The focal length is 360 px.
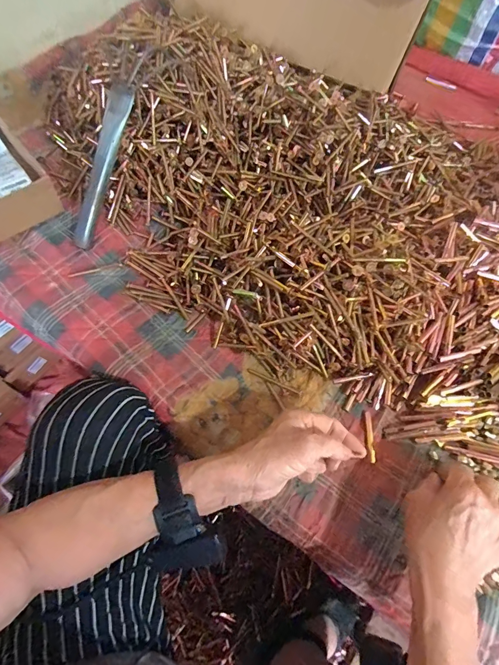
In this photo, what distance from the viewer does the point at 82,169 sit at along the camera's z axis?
0.544m

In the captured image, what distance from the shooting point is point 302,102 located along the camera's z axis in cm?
55.2

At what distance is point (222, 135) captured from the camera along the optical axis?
22.51 inches

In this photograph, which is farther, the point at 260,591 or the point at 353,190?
the point at 260,591

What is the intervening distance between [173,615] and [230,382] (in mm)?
519

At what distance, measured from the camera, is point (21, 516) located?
29.0 cm

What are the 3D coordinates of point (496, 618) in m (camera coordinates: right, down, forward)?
(0.235, 0.272, 0.339)

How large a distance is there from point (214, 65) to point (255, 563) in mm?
867

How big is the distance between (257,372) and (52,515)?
0.827ft

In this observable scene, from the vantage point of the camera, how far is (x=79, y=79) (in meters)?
0.568

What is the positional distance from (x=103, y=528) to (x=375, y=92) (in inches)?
28.58

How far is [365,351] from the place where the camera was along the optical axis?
41.7cm

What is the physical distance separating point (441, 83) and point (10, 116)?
0.851 metres

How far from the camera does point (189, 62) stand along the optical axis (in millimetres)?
539

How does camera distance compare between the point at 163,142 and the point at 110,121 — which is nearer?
the point at 110,121

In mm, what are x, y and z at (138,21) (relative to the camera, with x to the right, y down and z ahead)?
(-164, -460, 527)

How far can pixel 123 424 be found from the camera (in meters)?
0.357

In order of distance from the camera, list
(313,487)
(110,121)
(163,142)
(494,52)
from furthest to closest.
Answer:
1. (494,52)
2. (163,142)
3. (110,121)
4. (313,487)

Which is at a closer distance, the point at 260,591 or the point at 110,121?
the point at 110,121

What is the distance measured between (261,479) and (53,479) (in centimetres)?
19.5

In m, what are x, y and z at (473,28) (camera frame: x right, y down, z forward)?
(0.428, -0.583, 0.681)

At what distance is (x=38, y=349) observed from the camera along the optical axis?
798mm

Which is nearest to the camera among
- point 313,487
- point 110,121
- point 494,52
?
point 313,487
